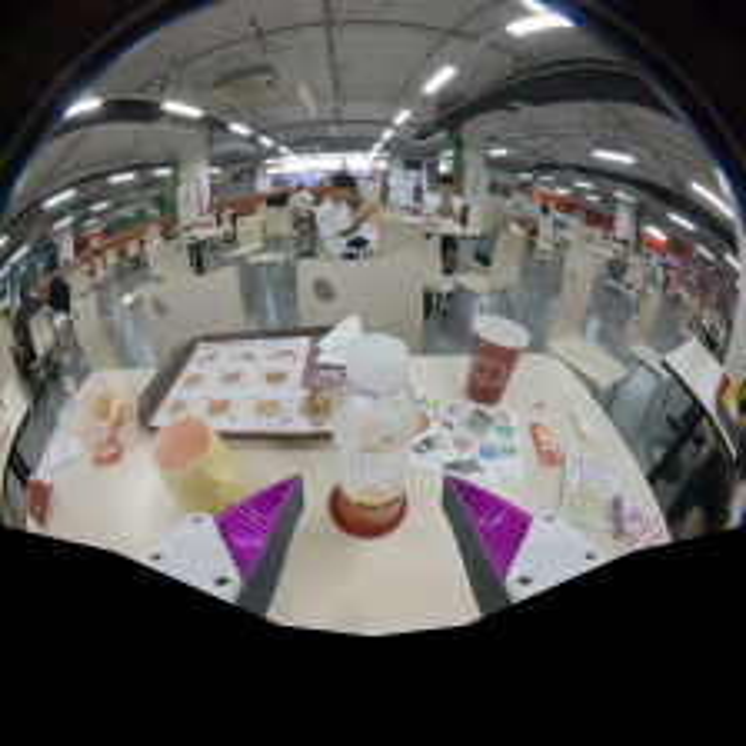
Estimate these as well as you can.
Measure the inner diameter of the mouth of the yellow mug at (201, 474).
3.0 inches
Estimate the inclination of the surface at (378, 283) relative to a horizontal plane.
75 deg
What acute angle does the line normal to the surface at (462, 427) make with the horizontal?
88 deg
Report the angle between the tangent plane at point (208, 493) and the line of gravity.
5 deg
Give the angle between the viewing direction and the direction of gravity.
53 deg
